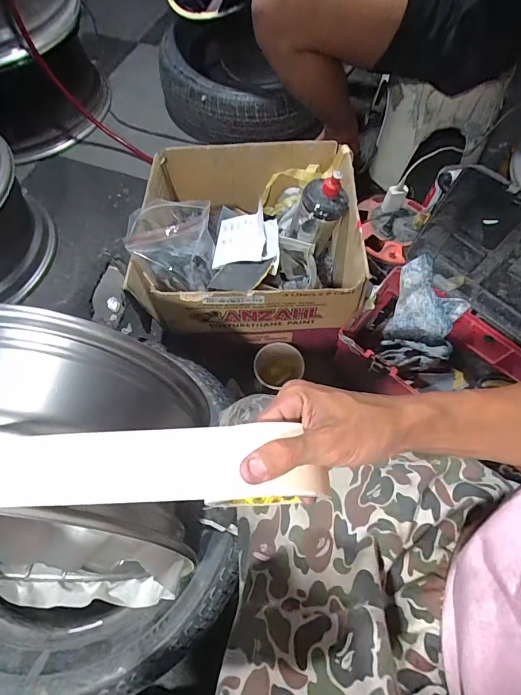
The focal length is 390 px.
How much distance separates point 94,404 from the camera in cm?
37.9

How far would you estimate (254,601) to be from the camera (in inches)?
15.17

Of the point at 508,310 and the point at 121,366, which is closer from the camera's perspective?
the point at 121,366

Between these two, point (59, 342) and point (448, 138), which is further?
point (448, 138)

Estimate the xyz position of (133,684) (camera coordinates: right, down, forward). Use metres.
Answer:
(-0.158, 0.418, 0.479)

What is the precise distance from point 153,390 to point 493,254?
0.574 m

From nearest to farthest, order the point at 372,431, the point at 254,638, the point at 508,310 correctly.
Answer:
the point at 372,431 < the point at 254,638 < the point at 508,310

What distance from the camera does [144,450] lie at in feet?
0.900

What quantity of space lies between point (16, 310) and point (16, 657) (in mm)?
455

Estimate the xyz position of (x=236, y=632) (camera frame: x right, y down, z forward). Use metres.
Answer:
(-0.022, 0.265, 0.359)

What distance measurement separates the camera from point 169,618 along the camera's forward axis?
1.649ft

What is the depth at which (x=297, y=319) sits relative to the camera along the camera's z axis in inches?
26.93

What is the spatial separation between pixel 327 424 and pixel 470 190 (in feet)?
1.697

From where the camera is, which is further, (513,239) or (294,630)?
(513,239)

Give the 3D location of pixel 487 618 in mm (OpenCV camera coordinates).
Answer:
(177, 211, 301)

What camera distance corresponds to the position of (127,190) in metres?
0.977

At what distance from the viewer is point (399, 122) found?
91.2cm

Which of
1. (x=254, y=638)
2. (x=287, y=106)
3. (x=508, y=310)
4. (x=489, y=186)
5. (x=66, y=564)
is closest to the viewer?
(x=66, y=564)

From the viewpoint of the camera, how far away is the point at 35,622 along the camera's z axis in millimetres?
523

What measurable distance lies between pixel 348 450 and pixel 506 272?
0.533 m

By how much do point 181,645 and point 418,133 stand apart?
3.656 ft

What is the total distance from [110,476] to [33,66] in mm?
1014

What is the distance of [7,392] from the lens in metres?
0.354
